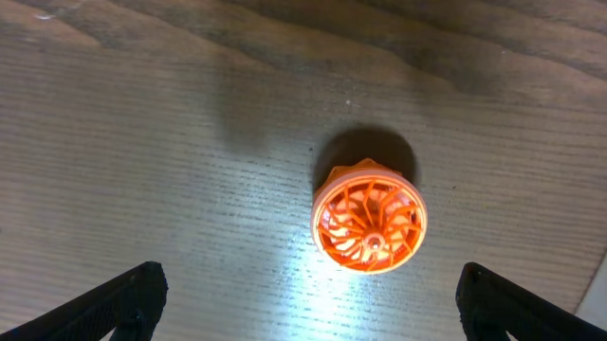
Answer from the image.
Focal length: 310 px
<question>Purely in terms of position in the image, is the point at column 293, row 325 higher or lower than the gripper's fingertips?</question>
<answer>In the image, the point at column 293, row 325 appears lower than the gripper's fingertips.</answer>
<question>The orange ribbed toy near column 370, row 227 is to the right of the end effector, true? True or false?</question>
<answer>True.</answer>
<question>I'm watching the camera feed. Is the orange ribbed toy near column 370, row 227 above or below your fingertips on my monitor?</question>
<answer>In the shot, the orange ribbed toy near column 370, row 227 is above the fingertips.</answer>
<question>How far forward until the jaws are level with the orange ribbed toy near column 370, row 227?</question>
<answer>37 millimetres ahead.</answer>
